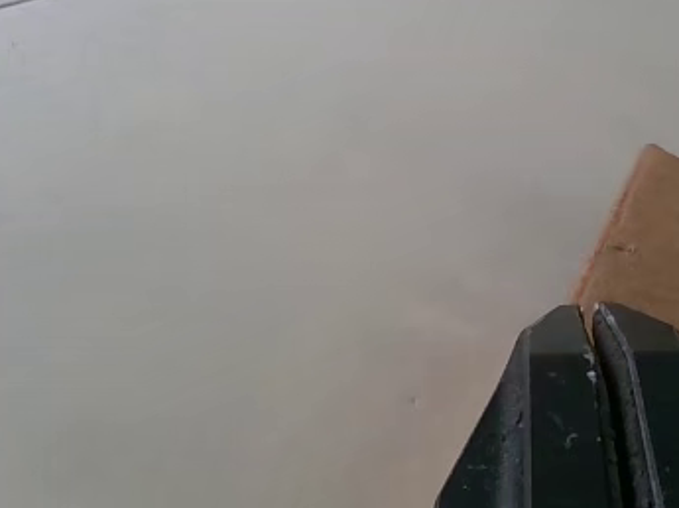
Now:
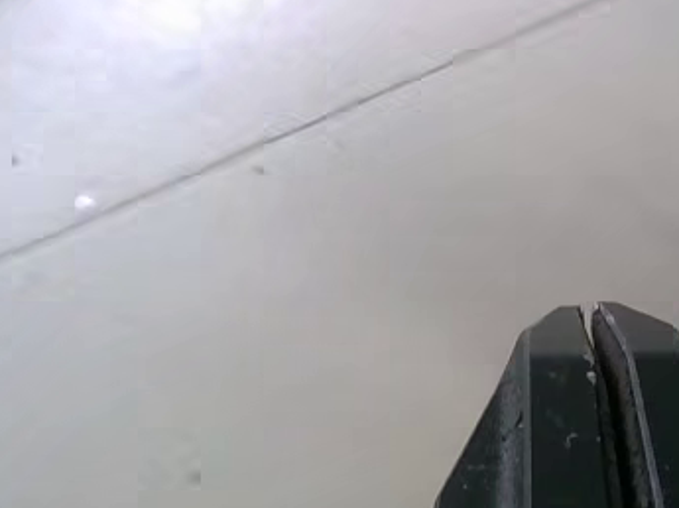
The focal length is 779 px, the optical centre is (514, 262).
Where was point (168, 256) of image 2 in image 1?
out of view
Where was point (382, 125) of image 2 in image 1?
[79, 23]
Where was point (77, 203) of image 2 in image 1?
out of view
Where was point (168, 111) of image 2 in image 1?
out of view
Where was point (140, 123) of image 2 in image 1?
out of view
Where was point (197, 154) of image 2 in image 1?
out of view
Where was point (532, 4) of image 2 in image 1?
out of view
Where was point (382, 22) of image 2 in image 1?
out of view
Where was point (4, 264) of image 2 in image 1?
out of view
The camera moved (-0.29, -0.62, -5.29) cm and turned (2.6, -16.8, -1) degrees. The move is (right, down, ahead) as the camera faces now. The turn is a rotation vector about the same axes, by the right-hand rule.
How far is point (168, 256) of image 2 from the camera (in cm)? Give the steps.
Same point in image 1: out of view, so can't triangulate
Depth by eye ≈ 24.2 cm
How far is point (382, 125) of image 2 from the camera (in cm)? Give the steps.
Same point in image 1: (79, 23)
Lens distortion: small
Without the rotation = (79, 23) rotated by (-2.6, 16.8, 1) degrees = (350, 79)
Disparity in y = 79 − 125 = -46 px
Pixels from centre = 79 − 262 = -183 px
Depth = (focal length × move down − pixels from centre × move ahead) / disparity = (779 × (-0.62) − (-183) × (-5.29)) / (-46) = (-482.98 − 968.07) / (-46) = -1451.05 / (-46) = 31.5 cm
